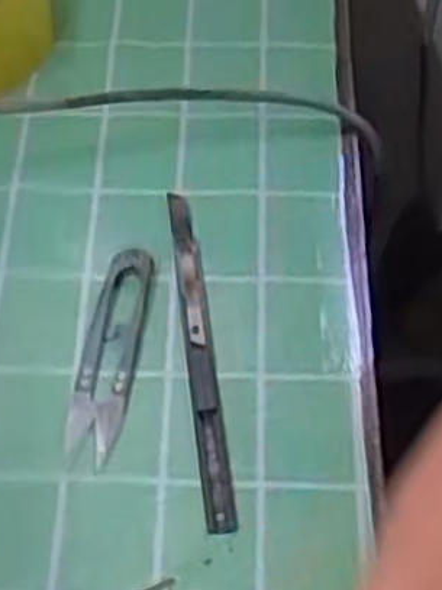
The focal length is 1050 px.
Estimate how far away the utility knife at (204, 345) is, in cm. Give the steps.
Edges: (182, 195), (224, 535)
Actual size parallel to the image plane ≈ 14.5 cm
Size in pixels = sqrt((224 - 182)^2 + (535 - 195)^2) = 343 px
Depth = focal length * actual size / size in pixels = 1050 * 14.5 / 343 = 44.4 cm
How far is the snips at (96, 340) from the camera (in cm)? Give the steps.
Edges: (143, 249), (94, 468)
Actual size parallel to the image plane ≈ 9.4 cm
Size in pixels = sqrt((143 - 94)^2 + (468 - 249)^2) = 224 px
Depth = focal length * actual size / size in pixels = 1050 * 9.4 / 224 = 44.1 cm
